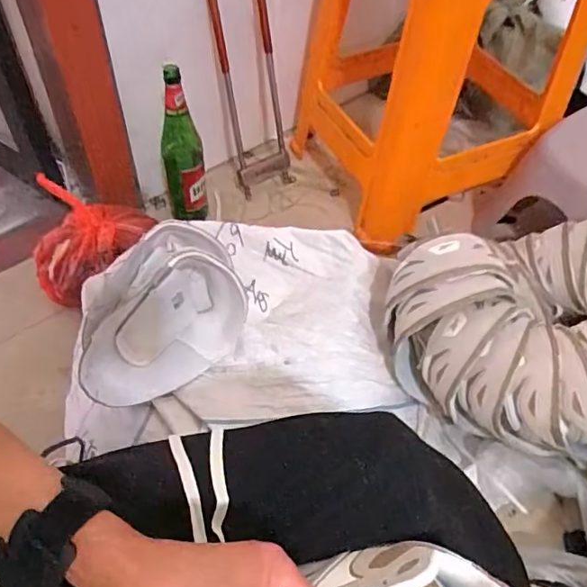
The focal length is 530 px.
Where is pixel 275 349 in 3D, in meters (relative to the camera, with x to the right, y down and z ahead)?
(-0.029, 0.083, 0.747)

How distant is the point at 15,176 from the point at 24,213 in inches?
4.01

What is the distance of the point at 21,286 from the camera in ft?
2.77

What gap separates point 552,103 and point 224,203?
0.58 m

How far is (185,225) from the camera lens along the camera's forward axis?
708 mm

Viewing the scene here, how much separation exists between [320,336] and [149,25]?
2.163 feet

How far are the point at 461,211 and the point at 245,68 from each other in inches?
18.47

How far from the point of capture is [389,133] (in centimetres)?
87.3

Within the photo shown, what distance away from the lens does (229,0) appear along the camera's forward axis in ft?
2.96

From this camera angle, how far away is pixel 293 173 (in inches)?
41.59

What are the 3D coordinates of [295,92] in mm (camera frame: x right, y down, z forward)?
(-5, -379, 1116)

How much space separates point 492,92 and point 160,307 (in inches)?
28.66

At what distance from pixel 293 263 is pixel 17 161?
0.59m

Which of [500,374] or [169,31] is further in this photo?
[169,31]

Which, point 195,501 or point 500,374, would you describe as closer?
point 195,501

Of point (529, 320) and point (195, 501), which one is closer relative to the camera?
point (195, 501)

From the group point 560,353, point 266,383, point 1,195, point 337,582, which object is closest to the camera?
point 337,582

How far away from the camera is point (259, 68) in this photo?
103.1 centimetres

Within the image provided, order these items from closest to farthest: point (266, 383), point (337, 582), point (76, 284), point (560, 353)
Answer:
point (337, 582) < point (560, 353) < point (266, 383) < point (76, 284)

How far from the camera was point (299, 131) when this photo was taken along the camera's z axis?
1141 mm

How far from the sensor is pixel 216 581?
9.13 inches

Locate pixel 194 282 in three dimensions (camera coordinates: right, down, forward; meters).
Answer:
(-0.156, -0.013, 0.825)

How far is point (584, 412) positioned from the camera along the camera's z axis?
24.60 inches
